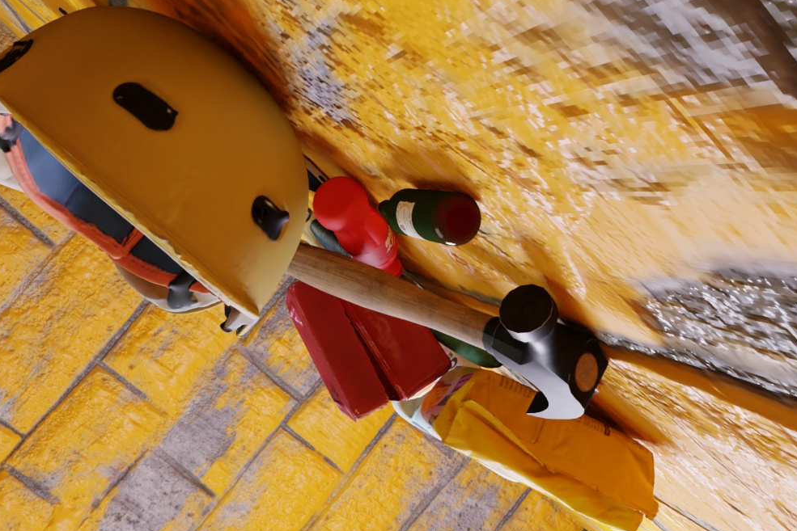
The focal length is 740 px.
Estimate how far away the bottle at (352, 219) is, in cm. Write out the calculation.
Edge pixels: (318, 186), (401, 274)
Physical size ≈ 8.6 cm
Size in pixels = √((401 − 318)² + (274 − 186)²) = 121 px
Depth = focal length × physical size / size in pixels = 740 × 8.6 / 121 = 52.6 cm
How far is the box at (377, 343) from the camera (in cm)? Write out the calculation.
Edge pixels: (299, 281), (368, 414)
Physical size ≈ 13.1 cm
Size in pixels = √((368 − 299)² + (414 − 281)²) = 150 px
Depth = focal length × physical size / size in pixels = 740 × 13.1 / 150 = 64.6 cm
